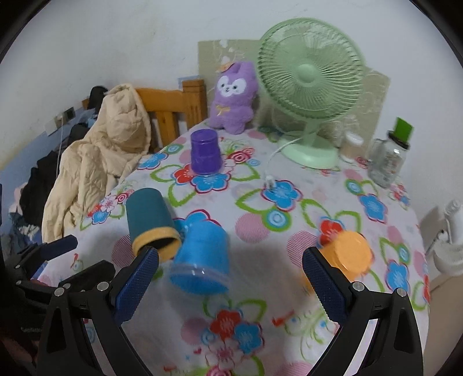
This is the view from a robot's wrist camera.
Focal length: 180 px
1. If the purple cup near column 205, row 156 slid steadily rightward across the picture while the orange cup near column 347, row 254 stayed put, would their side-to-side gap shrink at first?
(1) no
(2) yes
2
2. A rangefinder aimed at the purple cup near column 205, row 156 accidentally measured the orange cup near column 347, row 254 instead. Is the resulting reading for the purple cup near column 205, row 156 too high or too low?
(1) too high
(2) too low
2
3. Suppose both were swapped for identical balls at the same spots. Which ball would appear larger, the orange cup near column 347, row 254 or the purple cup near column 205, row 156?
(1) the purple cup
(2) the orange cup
2
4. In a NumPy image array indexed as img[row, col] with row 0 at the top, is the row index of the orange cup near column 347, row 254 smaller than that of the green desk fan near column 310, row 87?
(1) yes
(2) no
2
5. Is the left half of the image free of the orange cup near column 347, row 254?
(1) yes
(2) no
1
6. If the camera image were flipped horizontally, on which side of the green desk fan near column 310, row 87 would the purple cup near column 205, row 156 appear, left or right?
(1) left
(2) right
2
